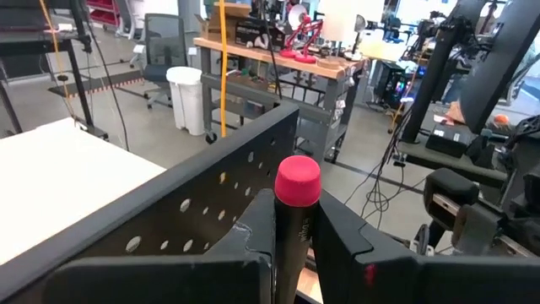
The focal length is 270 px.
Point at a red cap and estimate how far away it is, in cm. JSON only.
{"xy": [297, 179], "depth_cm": 8.6}
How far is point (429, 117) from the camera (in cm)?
107.4
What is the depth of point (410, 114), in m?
0.960
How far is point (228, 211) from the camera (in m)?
0.150
